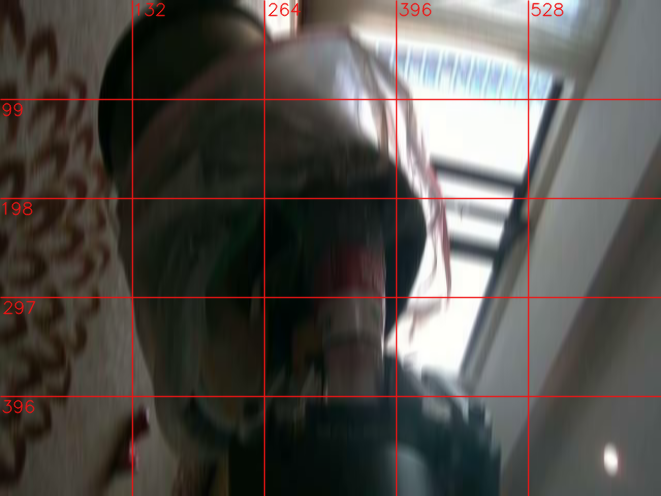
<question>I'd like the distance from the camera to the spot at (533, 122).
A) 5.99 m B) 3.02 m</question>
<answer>B) 3.02 m</answer>
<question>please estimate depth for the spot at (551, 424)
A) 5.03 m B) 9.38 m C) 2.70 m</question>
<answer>C) 2.70 m</answer>
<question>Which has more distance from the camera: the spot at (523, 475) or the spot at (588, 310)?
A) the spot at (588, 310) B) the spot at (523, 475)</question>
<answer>B) the spot at (523, 475)</answer>
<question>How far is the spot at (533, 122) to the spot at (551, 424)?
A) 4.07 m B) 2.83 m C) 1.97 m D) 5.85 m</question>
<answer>C) 1.97 m</answer>
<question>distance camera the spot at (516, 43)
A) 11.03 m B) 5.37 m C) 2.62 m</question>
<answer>C) 2.62 m</answer>
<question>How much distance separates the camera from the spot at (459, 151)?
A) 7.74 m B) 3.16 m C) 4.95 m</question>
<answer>B) 3.16 m</answer>
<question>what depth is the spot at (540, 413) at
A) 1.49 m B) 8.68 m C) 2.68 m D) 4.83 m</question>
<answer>C) 2.68 m</answer>
